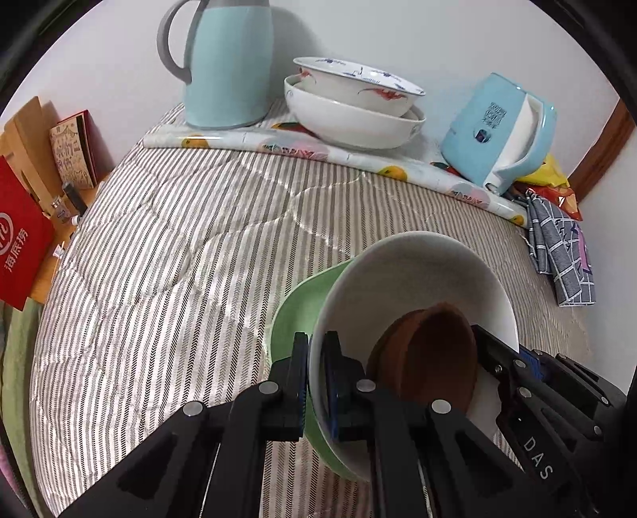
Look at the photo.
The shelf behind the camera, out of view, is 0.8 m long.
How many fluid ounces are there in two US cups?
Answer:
There are 16 US fluid ounces in two US cups.
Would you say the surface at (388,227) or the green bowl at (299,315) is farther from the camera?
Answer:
The surface at (388,227) is the more distant one.
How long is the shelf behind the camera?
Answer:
The shelf behind the camera is 0.8 m long.
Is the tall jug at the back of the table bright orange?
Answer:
No, it's light blue.
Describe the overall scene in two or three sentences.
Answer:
A black gripper reaches over a table covered with a striped quilted cloth, close to some nested bowls. Toward the back are a light blue jug, a stack of patterned white bowls and a blue and white container lying on its side. A checked cloth sits on the right, and red and wooden items are on the left.
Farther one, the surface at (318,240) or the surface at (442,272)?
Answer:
The surface at (318,240) is farther.
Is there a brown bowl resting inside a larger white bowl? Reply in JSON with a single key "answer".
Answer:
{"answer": "yes"}
